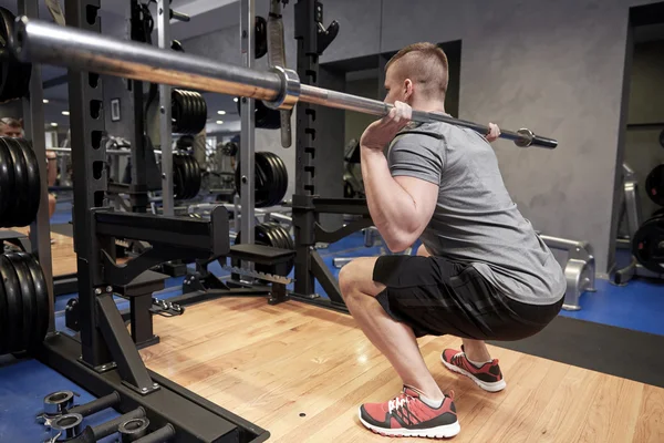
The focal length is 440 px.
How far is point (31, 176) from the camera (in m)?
1.786
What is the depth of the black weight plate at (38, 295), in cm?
183.1
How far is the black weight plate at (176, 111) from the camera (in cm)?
332.8
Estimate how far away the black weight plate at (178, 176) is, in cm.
362.3
